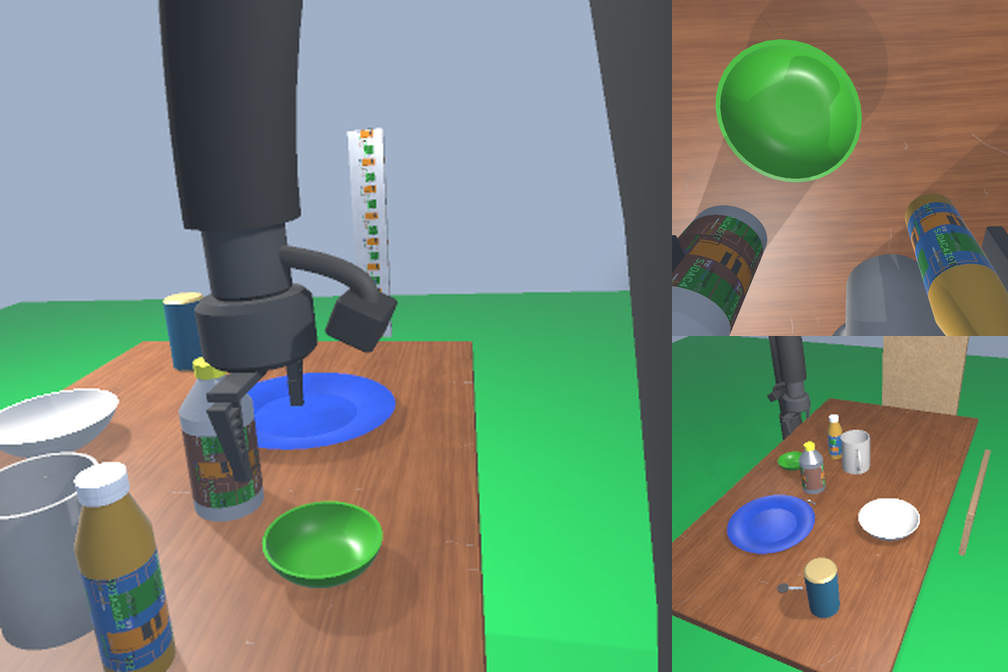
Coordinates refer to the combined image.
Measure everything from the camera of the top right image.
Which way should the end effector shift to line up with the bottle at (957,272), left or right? Right
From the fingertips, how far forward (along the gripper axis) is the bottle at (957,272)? 4.2 centimeters
